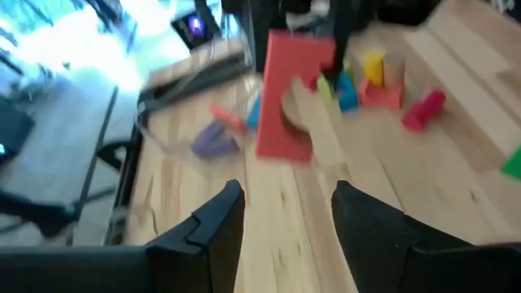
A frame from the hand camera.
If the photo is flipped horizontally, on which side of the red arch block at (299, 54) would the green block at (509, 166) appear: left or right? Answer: left
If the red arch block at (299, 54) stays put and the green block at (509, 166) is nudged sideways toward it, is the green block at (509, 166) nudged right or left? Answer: left
